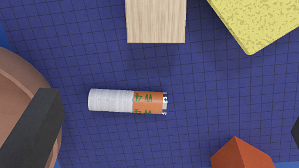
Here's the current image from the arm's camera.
Lining my fingers up with the battery takes a sideways move of 3.3cm to the left.
Ignoring sideways offset, the battery is ahead of the fingertips along the gripper's axis by 8.2cm.
